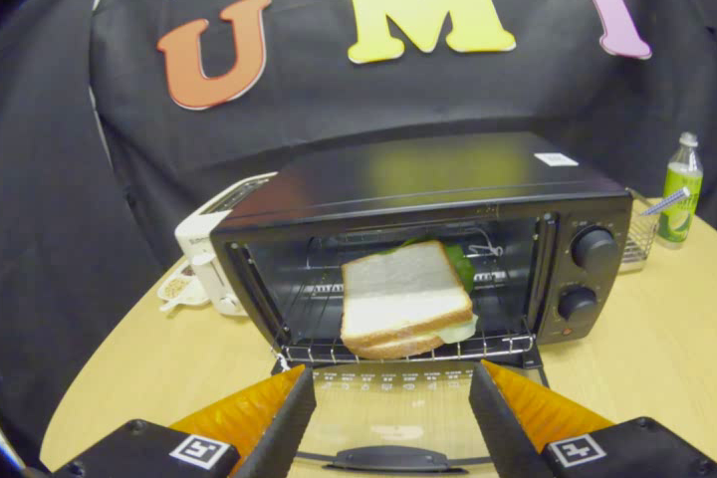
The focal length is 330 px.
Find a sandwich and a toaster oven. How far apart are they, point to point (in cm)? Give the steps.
Sandwich: pixel (409, 307), depth ~ 24.8 cm
Toaster oven: pixel (489, 192), depth ~ 21.5 cm
Gap in the image plane ~ 11.0 cm
Depth gap = 24.8 - 21.5 = 3.3 cm
Total distance = sqrt(gap in the image plane**2 + depth gap**2) = sqrt(11.0**2 + 3.3**2) = 11.5 cm
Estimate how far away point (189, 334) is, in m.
0.40
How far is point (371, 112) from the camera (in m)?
0.60
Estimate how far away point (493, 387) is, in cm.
11.9
